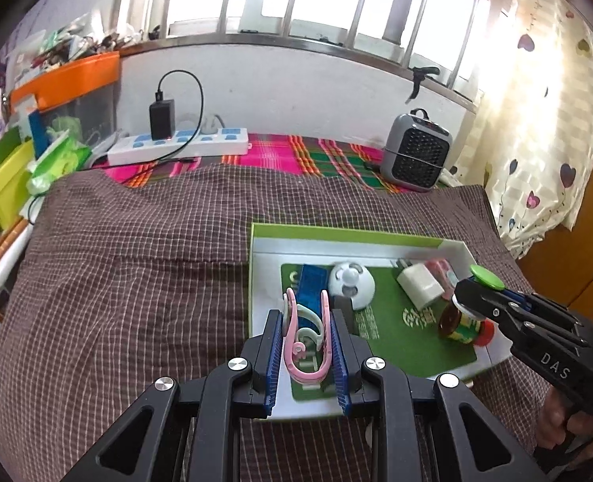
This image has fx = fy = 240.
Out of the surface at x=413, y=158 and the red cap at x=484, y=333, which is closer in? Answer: The red cap at x=484, y=333 is in front.
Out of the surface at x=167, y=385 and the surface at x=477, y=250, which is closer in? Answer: The surface at x=167, y=385 is in front.
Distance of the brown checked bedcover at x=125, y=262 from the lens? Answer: Estimated at 18.1 cm.
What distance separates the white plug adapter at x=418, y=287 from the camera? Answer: The white plug adapter at x=418, y=287 sits about 20.1 cm away.
